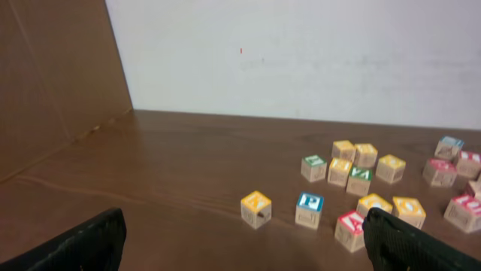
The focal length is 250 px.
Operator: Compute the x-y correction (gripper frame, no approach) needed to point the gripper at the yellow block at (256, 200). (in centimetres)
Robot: right by 1.9cm, down by 14.6cm
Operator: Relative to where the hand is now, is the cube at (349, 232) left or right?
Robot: right
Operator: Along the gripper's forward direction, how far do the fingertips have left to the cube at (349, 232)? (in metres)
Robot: 0.128m
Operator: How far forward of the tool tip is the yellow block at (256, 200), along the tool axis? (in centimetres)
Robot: 18.0cm
